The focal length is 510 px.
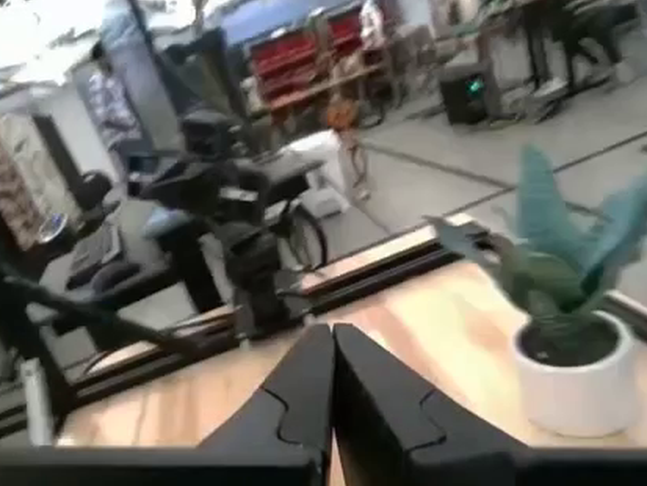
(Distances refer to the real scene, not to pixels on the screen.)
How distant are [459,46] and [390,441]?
20.387 feet

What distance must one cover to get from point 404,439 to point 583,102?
5.41 meters

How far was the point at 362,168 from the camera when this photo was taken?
5.18 metres

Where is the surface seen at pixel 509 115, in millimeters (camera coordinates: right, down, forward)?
(1798, -1237, 5115)

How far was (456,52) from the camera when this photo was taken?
5762 millimetres

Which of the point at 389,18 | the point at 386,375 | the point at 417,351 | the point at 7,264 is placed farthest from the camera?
the point at 389,18

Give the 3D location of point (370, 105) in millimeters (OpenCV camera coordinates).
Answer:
(535, -1600, 6053)

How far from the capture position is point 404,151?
5.28m

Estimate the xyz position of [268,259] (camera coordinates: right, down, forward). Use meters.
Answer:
(-0.086, 0.026, 0.784)

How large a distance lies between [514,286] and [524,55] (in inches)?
216.38

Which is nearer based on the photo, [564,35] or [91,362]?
[91,362]

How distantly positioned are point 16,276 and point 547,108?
5129mm

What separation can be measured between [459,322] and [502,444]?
63.4cm

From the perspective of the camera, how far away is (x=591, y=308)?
43.0cm

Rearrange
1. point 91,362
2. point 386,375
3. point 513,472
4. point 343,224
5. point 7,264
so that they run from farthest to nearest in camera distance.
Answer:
point 343,224 → point 91,362 → point 7,264 → point 386,375 → point 513,472

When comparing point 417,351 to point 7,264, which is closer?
point 417,351

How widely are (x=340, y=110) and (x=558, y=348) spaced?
5.74 metres

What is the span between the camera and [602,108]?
445.4cm

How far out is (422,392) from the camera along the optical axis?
0.241 ft

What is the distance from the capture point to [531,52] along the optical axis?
16.965 ft

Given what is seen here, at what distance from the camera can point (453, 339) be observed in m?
0.64

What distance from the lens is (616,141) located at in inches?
144.08

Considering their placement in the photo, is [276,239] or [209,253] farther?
[209,253]
